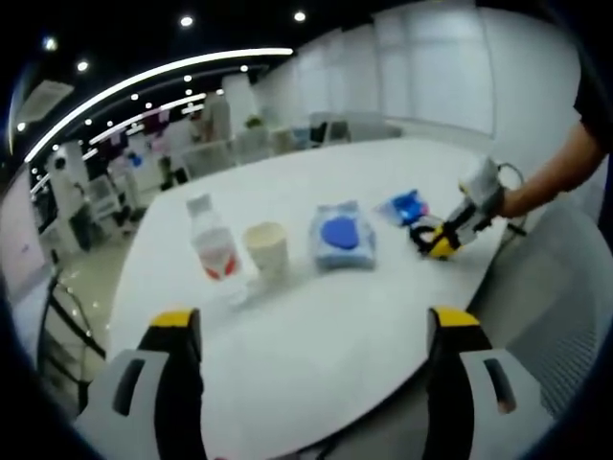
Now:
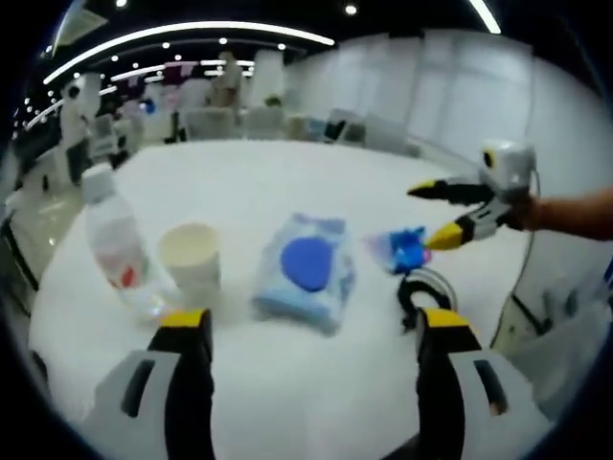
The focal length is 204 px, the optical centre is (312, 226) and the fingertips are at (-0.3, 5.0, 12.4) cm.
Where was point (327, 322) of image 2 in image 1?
[367, 262]
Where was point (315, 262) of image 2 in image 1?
[345, 231]
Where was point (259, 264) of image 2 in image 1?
[309, 242]
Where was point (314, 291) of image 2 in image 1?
[352, 248]
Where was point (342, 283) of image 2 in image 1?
[368, 239]
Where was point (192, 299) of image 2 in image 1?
[273, 274]
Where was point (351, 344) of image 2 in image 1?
[387, 274]
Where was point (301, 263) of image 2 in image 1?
[336, 234]
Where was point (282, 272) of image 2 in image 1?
[326, 243]
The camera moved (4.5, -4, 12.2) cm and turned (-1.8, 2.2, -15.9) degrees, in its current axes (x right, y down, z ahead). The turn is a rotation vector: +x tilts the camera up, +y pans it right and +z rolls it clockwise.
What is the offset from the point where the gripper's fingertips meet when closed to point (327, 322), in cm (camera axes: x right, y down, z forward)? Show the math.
Same point in image 1: (367, 262)
Lens distortion: too large to triangulate
Estimated depth ≈ 22.5 cm
Right of the camera ≈ 1.7 cm
Down from the camera ≈ 11.4 cm
Offset = (right, down, depth) - fingertips = (1.7, 11.4, 22.5) - (-0.3, 5.0, 12.4) = (2.0, 6.4, 10.1) cm
Between the fingers? no
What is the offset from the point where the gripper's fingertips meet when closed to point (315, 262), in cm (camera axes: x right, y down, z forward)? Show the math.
Same point in image 1: (345, 231)
Lens distortion: small
With the camera's turn undone = (345, 231) rotated by (1.8, -2.2, 15.9) degrees = (335, 232)
Parallax in y = 232 - 262 = -30 px
Pixels from centre = 232 - 226 = 6 px
Depth = (focal length · move down - pixels from centre · move ahead) / parallax = (204 · (-4) - 6 · 12.2) / (-30) = (-816 - 73.2) / (-30) = -889.2 / (-30) = 29.6 cm
Right of the camera = (x - centre x) · depth / focal length = (315 - 312) · 29.6 / 204 = 0.4 cm
Down from the camera = (y - centre y) · depth / focal length = (262 - 226) · 29.6 / 204 = 5.2 cm
Offset = (right, down, depth) - fingertips = (0.4, 5.2, 29.6) - (-0.3, 5.0, 12.4) = (0.7, 0.2, 17.2) cm
Between the fingers? no
